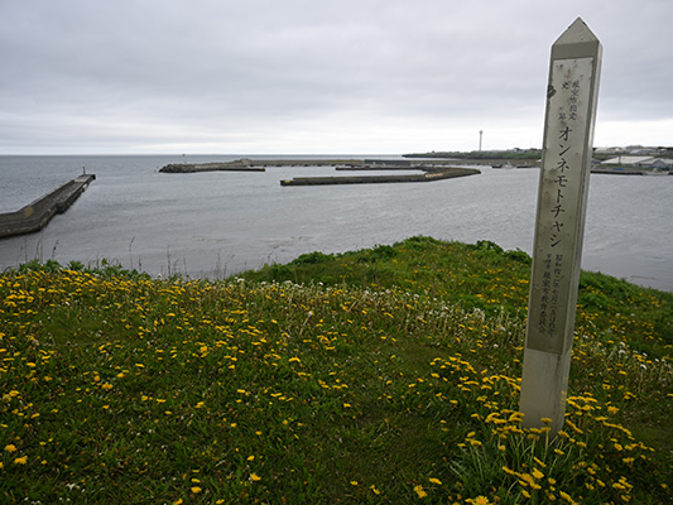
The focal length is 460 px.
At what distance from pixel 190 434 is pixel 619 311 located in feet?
32.5

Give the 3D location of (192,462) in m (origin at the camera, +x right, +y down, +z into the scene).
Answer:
(-1.14, 1.66, 3.61)

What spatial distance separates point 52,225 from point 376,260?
2229cm

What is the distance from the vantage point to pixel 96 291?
7.25m

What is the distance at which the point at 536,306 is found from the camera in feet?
12.1

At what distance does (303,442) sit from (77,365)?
101 inches

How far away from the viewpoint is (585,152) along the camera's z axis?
132 inches

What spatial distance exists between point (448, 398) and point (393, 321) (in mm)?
2447

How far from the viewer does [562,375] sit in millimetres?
3648

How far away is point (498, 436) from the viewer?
3.86 metres

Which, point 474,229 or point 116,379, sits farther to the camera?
point 474,229

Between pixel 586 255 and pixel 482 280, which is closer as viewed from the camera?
pixel 482 280

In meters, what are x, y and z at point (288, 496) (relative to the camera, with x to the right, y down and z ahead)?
(-0.36, 1.81, 3.39)

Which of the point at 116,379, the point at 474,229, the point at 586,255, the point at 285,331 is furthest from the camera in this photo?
the point at 474,229

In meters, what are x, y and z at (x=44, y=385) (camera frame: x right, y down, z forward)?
(-2.79, 1.27, 4.36)

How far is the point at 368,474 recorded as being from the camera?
12.0ft

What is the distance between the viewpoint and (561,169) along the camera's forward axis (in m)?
3.45

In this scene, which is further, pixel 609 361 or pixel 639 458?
pixel 609 361

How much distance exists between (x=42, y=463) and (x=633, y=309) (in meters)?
11.4

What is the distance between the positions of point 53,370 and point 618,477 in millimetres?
5241

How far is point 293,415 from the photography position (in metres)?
4.27

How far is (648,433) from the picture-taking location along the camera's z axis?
4.41 meters

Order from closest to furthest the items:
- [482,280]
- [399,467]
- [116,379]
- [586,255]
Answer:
[399,467] < [116,379] < [482,280] < [586,255]
